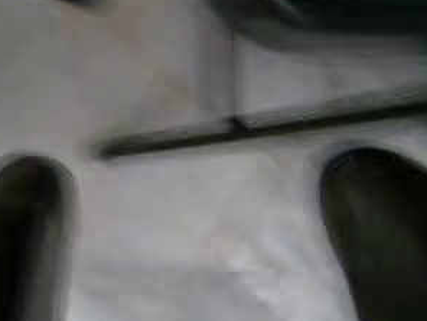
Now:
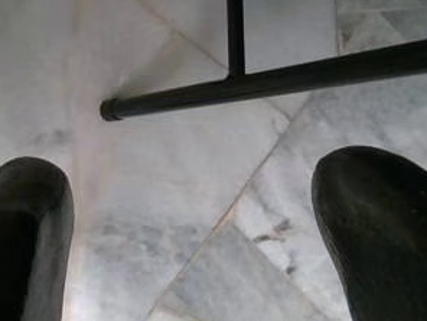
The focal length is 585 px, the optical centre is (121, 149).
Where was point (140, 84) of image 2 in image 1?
[129, 128]
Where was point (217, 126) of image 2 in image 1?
[205, 169]
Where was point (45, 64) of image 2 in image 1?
[39, 109]
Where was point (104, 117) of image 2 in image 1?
[96, 162]
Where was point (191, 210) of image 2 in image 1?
[181, 251]
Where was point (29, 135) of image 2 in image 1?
hidden
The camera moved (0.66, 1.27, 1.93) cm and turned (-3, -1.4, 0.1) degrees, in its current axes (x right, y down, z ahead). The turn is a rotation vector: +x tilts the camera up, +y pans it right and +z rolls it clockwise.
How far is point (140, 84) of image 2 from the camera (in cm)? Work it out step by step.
Match in image 1: (129, 128)
Lens distortion: small
Without the rotation = (129, 128) rotated by (3, 1.4, -0.1) degrees = (143, 97)
Parallax in y = 97 − 84 = 13 px
Pixels from centre = 97 − 149 = -52 px
Depth = (focal length × move down − pixels from centre × move ahead) / parallax = (585 × 1.27 − (-52) × 1.93) / 13 = (742.95 − (-100.36)) / 13 = 843.31 / 13 = 64.9 cm
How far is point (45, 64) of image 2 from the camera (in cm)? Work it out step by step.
Match in image 1: (39, 109)
Lens distortion: small
Without the rotation = (39, 109) rotated by (3, 1.4, -0.1) degrees = (53, 78)
Parallax in y = 78 − 64 = 14 px
Pixels from centre = 78 − 149 = -71 px
Depth = (focal length × move down − pixels from centre × move ahead) / parallax = (585 × 1.27 − (-71) × 1.93) / 14 = (742.95 − (-137.03)) / 14 = 879.98 / 14 = 62.9 cm
